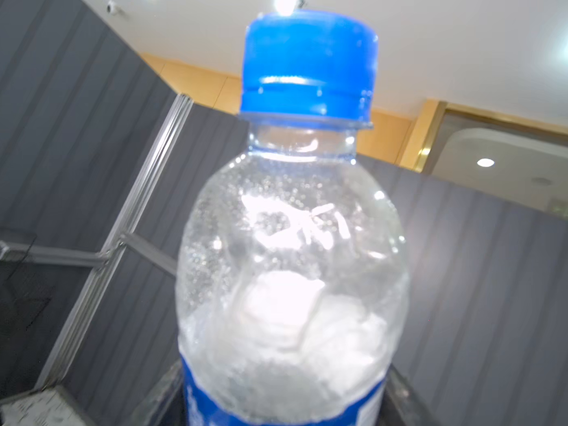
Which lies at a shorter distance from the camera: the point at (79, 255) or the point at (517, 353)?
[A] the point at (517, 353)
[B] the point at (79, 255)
A
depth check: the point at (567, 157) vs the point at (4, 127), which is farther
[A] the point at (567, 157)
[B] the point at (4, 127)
A
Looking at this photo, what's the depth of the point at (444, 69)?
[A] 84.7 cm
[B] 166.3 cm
B
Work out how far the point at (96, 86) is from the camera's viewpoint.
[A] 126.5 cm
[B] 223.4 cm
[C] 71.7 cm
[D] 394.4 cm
C
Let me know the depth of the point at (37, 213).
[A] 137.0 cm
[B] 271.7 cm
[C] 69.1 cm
C
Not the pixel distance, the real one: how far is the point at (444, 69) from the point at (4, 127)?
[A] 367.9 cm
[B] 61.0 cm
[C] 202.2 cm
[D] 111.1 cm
C
